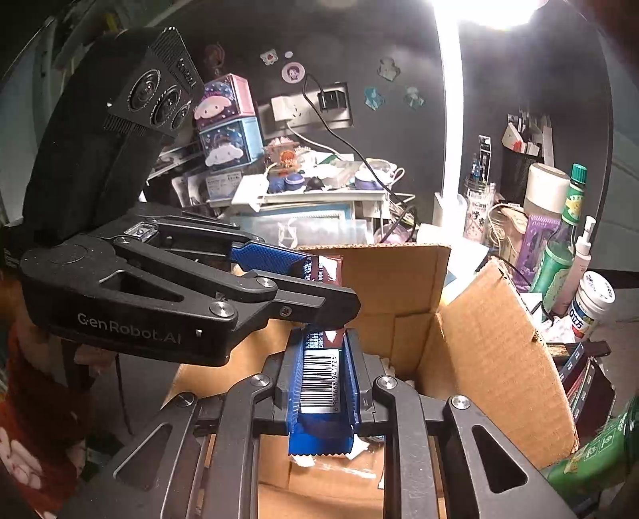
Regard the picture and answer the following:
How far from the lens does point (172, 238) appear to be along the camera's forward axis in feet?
0.371

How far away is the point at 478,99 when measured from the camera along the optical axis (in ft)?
1.038

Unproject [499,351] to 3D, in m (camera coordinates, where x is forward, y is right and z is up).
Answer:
(0.119, 0.113, -0.050)

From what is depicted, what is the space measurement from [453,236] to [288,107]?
422 mm

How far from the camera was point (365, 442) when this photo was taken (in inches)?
7.63

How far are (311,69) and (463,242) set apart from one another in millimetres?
439

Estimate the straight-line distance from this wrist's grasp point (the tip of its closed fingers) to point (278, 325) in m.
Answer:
0.092

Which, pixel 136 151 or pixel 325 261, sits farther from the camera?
pixel 325 261

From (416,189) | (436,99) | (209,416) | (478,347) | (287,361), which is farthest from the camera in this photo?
(416,189)

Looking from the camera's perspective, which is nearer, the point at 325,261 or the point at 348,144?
the point at 325,261

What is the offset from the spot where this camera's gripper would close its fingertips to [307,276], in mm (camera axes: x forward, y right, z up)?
(12, -8, 34)

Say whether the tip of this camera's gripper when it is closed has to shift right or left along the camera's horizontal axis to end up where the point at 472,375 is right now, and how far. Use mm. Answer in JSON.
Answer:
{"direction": "right", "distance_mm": 101}

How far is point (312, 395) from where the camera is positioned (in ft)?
0.310

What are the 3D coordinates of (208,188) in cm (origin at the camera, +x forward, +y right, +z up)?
(43.4, -21.9, 16.7)

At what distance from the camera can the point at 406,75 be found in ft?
1.117

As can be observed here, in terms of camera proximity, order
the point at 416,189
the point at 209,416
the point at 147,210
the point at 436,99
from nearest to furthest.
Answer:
the point at 209,416 → the point at 147,210 → the point at 436,99 → the point at 416,189

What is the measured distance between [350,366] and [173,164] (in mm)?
535

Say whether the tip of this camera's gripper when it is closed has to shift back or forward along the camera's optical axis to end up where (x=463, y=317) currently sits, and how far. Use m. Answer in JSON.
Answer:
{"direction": "forward", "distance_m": 0.033}

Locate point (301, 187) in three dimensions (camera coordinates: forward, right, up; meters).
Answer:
(0.387, -0.028, 0.140)

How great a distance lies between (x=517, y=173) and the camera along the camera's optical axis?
33.1cm

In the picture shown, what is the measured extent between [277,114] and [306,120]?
6.6cm

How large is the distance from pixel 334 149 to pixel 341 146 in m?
0.017

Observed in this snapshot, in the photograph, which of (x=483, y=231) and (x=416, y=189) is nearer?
(x=483, y=231)

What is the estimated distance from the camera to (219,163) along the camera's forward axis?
0.390m

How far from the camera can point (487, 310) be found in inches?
5.62

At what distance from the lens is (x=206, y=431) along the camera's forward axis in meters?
0.061

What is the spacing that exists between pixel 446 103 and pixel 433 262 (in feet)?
0.806
